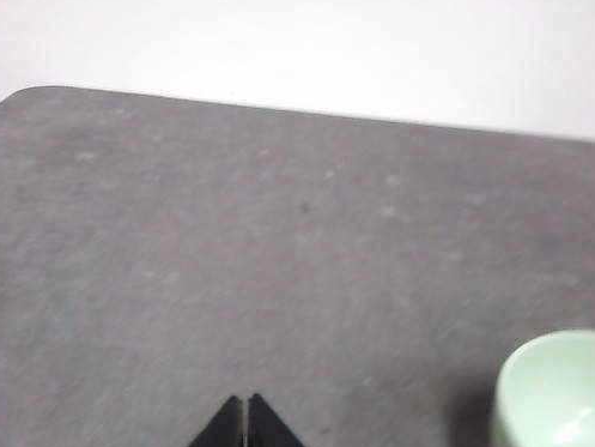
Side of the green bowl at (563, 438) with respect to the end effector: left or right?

The green bowl at (563, 438)? right.

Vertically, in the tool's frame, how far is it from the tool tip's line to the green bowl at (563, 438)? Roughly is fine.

That's 9 centimeters down, gripper frame.

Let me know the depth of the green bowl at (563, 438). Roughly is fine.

27 centimeters from the camera.

